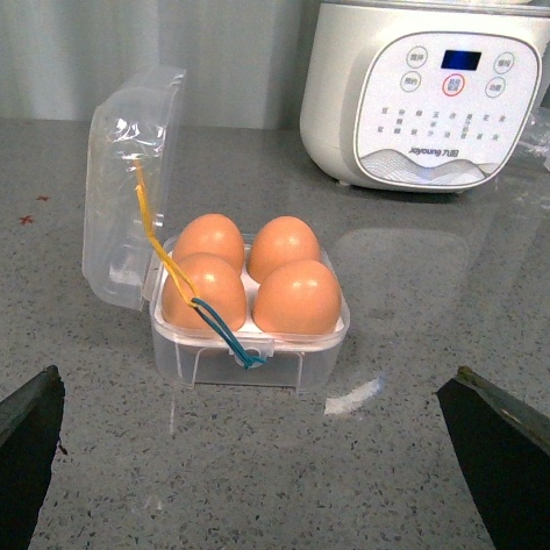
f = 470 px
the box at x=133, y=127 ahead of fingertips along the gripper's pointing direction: 0.09 meters.
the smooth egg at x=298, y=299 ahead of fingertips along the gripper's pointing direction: 0.10 meters.
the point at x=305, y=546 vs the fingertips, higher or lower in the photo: Lower.
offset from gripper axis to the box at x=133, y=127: Left by 0.04 meters, up by 0.04 meters.
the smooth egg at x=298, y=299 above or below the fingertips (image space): Above.
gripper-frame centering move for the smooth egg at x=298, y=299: Right by 0.03 meters, down by 0.04 meters.
